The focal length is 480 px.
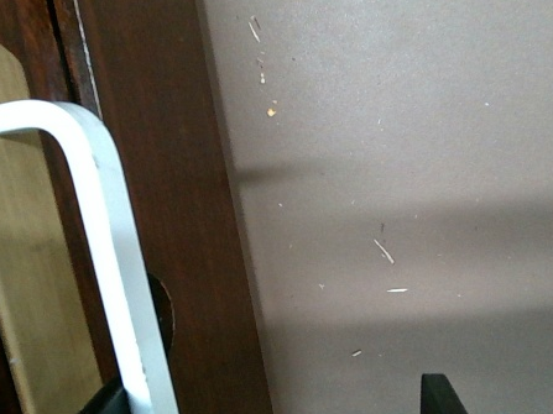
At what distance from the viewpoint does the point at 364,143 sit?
10.30 inches

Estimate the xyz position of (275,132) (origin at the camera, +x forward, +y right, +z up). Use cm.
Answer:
(27.5, 0.0, 4.2)

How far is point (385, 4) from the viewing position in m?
0.24

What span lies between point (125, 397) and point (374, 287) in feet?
0.55

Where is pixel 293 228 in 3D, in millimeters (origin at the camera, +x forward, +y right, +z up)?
(283, 11, -12)

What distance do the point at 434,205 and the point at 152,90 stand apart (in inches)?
6.11

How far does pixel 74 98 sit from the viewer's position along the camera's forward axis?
0.17 meters

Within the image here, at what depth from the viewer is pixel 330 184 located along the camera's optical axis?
10.68 inches

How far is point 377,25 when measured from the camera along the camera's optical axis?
0.814 ft

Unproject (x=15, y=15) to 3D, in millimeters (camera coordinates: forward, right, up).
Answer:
(156, -82, 60)

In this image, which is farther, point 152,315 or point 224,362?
point 224,362

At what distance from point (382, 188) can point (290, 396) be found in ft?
0.48

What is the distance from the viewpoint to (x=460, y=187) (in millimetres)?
251

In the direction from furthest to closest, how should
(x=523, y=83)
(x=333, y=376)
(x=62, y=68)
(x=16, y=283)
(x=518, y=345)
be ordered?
(x=333, y=376), (x=518, y=345), (x=523, y=83), (x=62, y=68), (x=16, y=283)

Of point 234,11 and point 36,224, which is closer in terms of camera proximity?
point 36,224

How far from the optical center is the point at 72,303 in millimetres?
158

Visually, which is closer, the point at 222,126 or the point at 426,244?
the point at 426,244

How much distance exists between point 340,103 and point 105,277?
16.9 cm

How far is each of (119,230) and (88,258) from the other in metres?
0.04

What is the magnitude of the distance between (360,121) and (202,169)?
0.09 meters

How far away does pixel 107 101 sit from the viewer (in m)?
0.18

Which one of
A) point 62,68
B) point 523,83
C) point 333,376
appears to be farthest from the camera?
point 333,376

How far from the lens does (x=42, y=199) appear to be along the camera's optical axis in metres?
0.15
